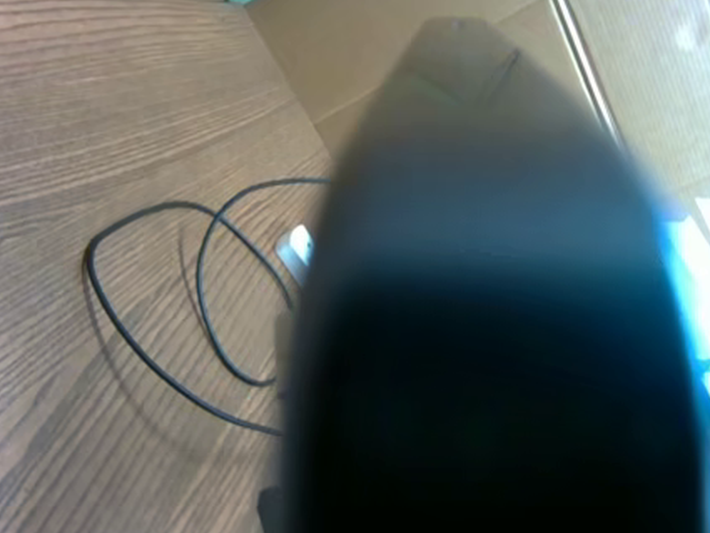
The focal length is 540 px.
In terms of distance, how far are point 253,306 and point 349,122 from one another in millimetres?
482

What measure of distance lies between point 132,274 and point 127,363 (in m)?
0.074

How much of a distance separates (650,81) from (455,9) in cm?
32.1

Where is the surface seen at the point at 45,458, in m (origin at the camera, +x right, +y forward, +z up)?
(-0.171, 0.319, -0.107)

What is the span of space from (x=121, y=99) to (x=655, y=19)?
28.68 inches

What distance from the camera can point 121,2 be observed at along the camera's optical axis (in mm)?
589

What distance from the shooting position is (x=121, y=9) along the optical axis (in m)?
0.584

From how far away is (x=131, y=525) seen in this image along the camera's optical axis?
13.52 inches

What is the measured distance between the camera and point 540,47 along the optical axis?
811mm

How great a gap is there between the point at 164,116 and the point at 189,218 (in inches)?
4.62

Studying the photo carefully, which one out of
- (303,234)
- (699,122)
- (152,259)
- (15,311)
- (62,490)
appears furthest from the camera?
(699,122)

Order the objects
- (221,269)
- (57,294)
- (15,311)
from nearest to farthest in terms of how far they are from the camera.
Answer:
(15,311)
(57,294)
(221,269)

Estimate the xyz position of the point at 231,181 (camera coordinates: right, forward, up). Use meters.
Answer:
(-0.135, 0.623, 0.095)

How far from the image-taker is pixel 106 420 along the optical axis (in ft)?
1.184

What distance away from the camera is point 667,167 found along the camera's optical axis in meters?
0.837

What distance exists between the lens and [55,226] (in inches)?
15.55

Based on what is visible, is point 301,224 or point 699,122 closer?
point 301,224

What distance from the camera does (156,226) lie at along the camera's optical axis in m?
0.484

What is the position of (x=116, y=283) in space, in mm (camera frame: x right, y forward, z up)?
(-174, 419, -13)

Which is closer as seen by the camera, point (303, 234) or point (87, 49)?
point (87, 49)

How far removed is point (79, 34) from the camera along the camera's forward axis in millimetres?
508

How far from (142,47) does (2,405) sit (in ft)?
1.335

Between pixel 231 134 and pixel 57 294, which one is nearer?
pixel 57 294
